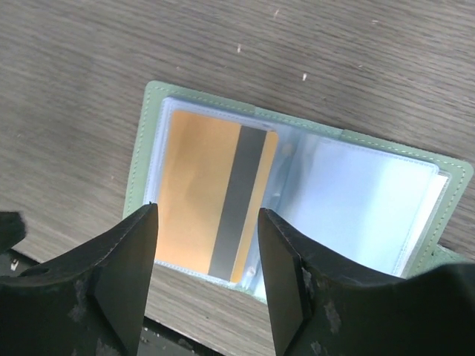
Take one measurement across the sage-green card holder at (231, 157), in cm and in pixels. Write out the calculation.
Physical span: about 17.4 cm
Opposite edges: (131, 169), (455, 253)
Span in the image = sqrt((455 - 131)^2 + (253 - 169)^2) = 335 px
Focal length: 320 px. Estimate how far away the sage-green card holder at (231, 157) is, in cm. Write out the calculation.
Depth = focal length * physical span / span in the image = 320 * 17.4 / 335 = 16.6 cm
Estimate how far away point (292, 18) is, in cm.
14.8
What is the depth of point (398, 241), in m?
0.15
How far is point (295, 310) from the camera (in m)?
0.08
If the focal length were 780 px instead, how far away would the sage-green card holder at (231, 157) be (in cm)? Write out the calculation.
Depth = focal length * physical span / span in the image = 780 * 17.4 / 335 = 40.5 cm
